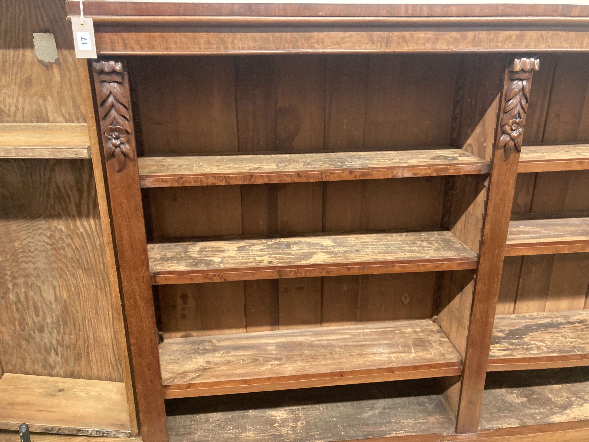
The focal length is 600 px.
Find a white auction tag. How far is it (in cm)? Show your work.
Position in the image: (83, 38)
Edge pixels: (79, 17), (87, 58)
Size in the image = √((87 − 79)² + (58 − 17)²) = 42 px
True size ≈ 8.9 cm
Distance = focal length × true size ÷ size in the image = 600 × 8.9 ÷ 42 = 127.1 cm
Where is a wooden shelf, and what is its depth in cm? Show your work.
Position in the image: (305, 167)
Edge pixels: (141, 172), (487, 162)
Size in the image = √((487 − 141)² + (172 − 162)²) = 346 px
True size ≈ 86.7 cm
Distance = focal length × true size ÷ size in the image = 600 × 86.7 ÷ 346 = 150.3 cm
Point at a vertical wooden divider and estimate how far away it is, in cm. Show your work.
Position in the image: (490, 235)
Edge pixels: (457, 432), (513, 61)
Size in the image = √((513 − 457)² + (432 − 61)²) = 375 px
True size ≈ 99.1 cm
Distance = focal length × true size ÷ size in the image = 600 × 99.1 ÷ 375 = 158.6 cm
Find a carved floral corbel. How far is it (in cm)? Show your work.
Position in the image: (113, 111)
Edge pixels: (108, 62), (121, 170)
Size in the image = √((121 − 108)² + (170 − 62)²) = 109 px
True size ≈ 24.4 cm
Distance = focal length × true size ÷ size in the image = 600 × 24.4 ÷ 109 = 134.3 cm
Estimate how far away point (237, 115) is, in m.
1.621
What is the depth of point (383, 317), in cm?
188.2
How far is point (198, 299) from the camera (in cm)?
178.4
